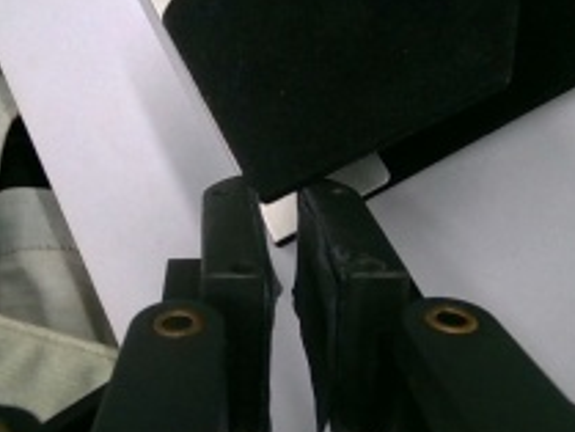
- From where the camera is, is the spot at [92, 229] the more distant one compared to the spot at [204, 315]?
= Yep.
- Is the spot at [295, 160] nearer the camera than the spot at [469, 149], or is it the reverse?
= spot at [295, 160]
- So how far away from us is the spot at [147, 59] in this picture? (in meters) A rough figure will do. Digits only.
= 0.15
- For this image, is the camera closer to the spot at [196, 119] or not, when compared with the spot at [326, 133]?
= Nope.
- What distance is there between the spot at [204, 315] and the spot at [295, 160]? (in meters) A rough figure will do. Digits only.
= 0.03
